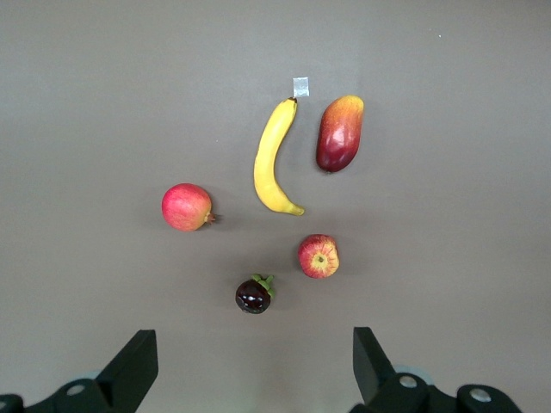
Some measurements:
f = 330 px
Question: Figure out whether the point at (x=194, y=310) or the banana located at (x=265, y=159) is nearer the camera.
Answer: the banana located at (x=265, y=159)

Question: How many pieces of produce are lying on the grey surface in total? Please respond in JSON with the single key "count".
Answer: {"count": 5}

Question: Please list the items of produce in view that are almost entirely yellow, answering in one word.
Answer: Banana

Question: Now find how far the point at (x=167, y=151) is from the apple located at (x=318, y=255). A rough figure will do.
Answer: 0.31 meters

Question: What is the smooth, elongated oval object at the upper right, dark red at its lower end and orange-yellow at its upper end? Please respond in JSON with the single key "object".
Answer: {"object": "mango"}

Question: Need to know if the fruits located at (x=250, y=298) is further from the camera than the point at (x=269, y=400). Return a boolean.
Answer: false

